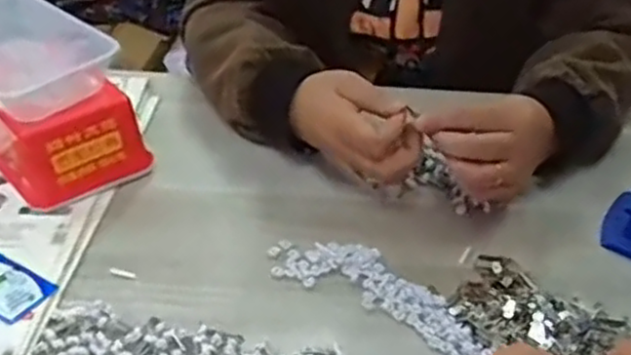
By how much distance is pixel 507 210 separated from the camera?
636 millimetres

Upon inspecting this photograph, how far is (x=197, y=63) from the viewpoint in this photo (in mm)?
716

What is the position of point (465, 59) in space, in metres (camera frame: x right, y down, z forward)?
(0.192, -0.149, 0.933)

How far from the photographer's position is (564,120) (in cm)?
65.6

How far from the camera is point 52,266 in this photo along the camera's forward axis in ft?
1.89

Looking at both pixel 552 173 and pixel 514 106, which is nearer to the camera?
pixel 514 106

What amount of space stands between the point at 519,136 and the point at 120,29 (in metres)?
1.50

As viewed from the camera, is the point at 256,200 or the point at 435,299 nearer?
the point at 435,299

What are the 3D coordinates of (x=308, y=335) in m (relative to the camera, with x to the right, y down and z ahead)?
(-0.005, 0.115, 0.527)

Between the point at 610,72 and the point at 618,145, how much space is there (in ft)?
0.23

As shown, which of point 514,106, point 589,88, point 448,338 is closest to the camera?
point 448,338

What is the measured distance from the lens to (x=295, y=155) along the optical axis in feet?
2.27

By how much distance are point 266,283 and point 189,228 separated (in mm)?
97

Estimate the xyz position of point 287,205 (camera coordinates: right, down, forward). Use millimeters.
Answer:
(-25, 25, 651)

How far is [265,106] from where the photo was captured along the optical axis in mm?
681

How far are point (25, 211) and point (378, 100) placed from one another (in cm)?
31.0

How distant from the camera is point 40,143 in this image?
604mm

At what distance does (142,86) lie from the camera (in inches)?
31.29

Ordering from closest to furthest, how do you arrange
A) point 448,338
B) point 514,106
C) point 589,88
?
point 448,338
point 514,106
point 589,88

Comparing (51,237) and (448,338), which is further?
(51,237)

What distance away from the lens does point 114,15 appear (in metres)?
2.09

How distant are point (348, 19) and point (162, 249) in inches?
15.05

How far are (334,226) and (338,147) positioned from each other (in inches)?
2.69
